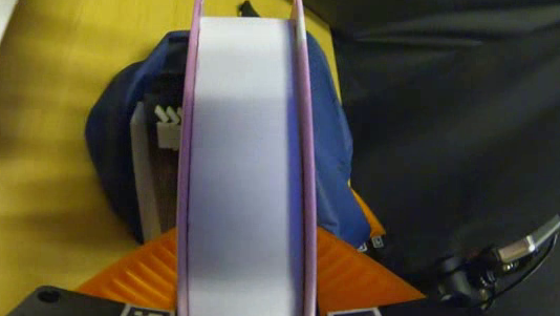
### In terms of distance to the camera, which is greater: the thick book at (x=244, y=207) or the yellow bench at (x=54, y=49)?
the yellow bench

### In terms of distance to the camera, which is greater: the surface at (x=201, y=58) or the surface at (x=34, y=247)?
the surface at (x=34, y=247)

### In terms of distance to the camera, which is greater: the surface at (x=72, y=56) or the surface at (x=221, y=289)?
the surface at (x=72, y=56)

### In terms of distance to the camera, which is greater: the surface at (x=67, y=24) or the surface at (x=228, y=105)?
the surface at (x=67, y=24)

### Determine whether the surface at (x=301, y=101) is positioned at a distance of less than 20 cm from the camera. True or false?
true

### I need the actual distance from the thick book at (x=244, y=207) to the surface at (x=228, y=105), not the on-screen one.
3 cm

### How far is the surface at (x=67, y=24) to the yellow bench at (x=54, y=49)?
4 cm

